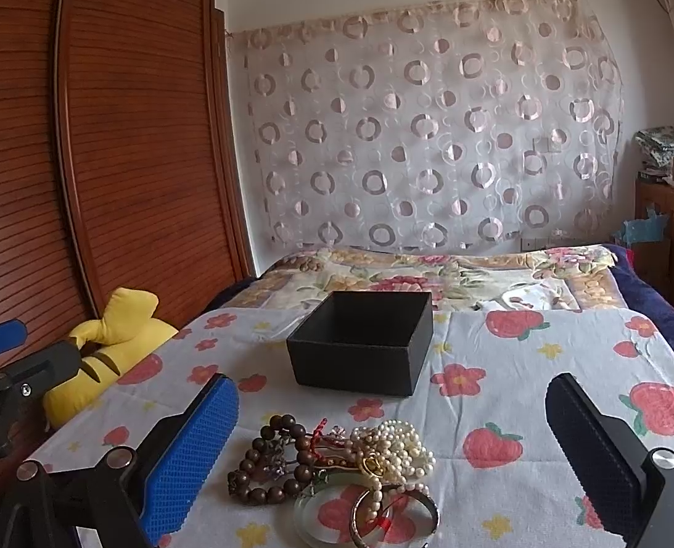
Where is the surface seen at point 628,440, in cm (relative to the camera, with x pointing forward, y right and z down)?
(6.1, 6.4, 3.8)

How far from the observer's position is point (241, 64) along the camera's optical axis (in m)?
2.19

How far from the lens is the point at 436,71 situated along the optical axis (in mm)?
1875

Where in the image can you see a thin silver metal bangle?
[394,532]

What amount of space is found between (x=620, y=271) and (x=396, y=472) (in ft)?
4.09

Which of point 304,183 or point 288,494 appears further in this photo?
point 304,183

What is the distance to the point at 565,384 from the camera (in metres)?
0.09

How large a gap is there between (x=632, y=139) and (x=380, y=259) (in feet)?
5.49

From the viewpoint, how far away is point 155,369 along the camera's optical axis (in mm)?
474

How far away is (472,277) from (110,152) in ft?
4.09

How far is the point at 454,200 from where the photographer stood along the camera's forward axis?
2.11 m

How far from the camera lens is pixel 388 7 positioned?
1816mm

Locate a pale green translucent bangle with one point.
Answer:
(314, 525)

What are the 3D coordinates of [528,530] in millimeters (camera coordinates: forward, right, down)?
(184, 118, 171)

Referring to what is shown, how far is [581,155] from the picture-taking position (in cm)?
174.5

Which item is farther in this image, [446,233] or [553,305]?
[446,233]

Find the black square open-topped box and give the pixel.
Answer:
[360,346]

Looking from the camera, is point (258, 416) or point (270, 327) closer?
point (258, 416)

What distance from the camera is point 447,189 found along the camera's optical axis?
6.871 feet

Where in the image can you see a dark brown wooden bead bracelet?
(265, 463)

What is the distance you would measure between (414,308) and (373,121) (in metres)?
1.89
